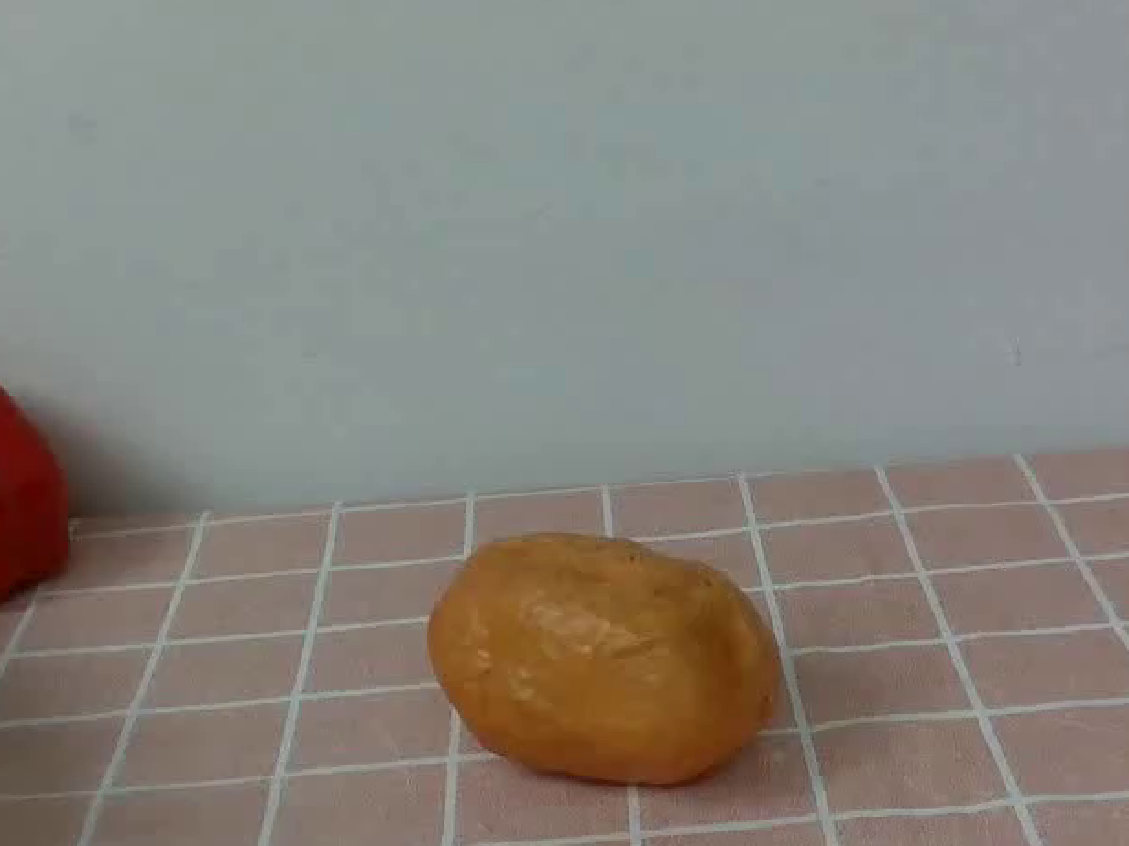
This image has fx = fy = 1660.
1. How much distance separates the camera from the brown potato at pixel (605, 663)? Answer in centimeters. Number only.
37
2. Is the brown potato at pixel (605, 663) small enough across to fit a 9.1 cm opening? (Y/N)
Y
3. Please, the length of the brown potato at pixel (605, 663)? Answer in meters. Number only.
0.08
